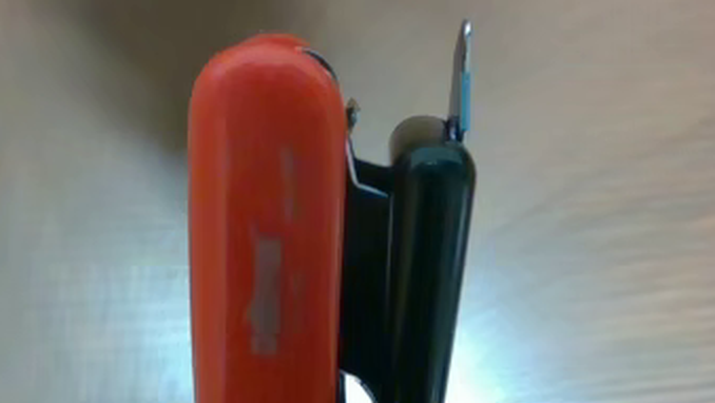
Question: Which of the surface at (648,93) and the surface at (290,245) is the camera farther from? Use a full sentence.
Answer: Comparing the surface at (290,245) and the surface at (648,93), the more distant object is the surface at (648,93).

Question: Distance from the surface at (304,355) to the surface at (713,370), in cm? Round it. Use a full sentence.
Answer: Measured in 3D, the distance from the surface at (713,370) to the surface at (304,355) is 17 cm.

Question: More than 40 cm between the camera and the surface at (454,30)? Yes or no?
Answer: No

